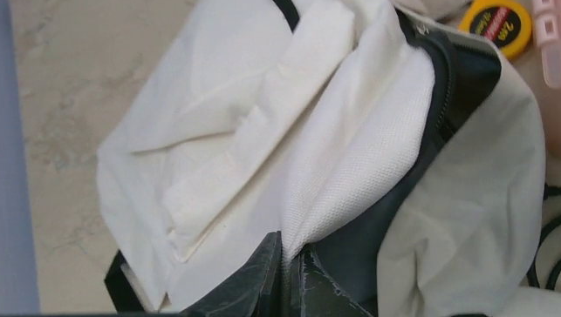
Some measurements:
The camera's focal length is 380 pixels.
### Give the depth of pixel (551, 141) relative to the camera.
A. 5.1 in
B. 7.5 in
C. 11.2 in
C

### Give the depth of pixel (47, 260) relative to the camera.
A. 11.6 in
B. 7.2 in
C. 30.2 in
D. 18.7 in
D

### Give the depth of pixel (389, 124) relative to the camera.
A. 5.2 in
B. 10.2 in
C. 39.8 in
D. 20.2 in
A

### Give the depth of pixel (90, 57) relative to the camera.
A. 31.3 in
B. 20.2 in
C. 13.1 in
B

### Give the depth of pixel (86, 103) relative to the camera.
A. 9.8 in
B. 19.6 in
B

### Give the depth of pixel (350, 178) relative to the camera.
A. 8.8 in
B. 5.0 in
B

